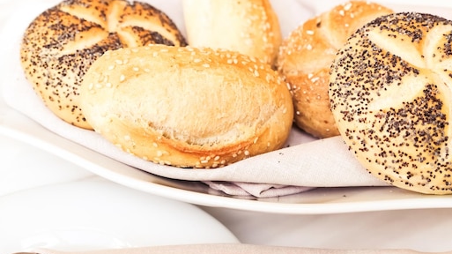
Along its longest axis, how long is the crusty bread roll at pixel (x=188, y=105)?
About 108 mm
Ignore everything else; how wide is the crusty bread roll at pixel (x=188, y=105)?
About 60 mm
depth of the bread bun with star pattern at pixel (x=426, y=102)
About 467 mm
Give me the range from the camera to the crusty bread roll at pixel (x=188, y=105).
About 478 mm
